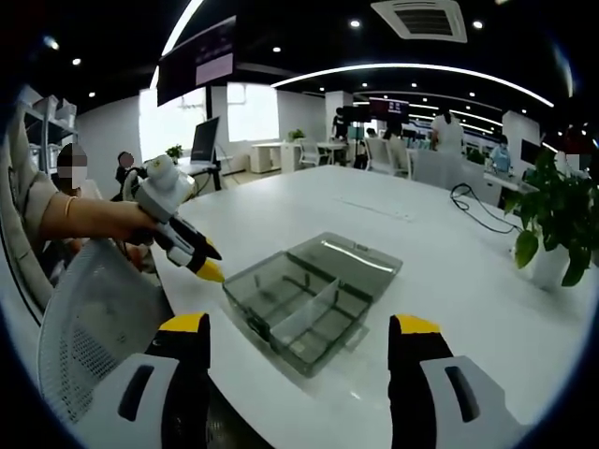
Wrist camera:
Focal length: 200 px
The camera's distance to pixel (245, 99) is greater than its distance to pixel (201, 266) by 405.4 centimetres.
Measured in 3D, the distance from pixel (282, 281) to pixel (366, 85) is 612.6 centimetres.
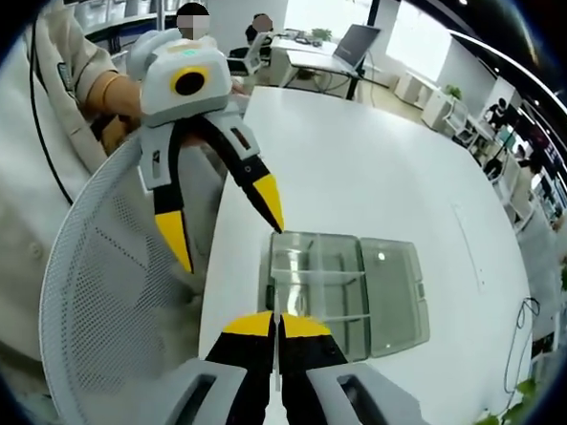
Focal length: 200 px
The camera's distance to pixel (316, 253) is greater than its distance to pixel (103, 208) by 13.7 centimetres.
Measured in 3D, the distance from pixel (112, 262) to pixel (302, 224) is 26.7 centimetres.
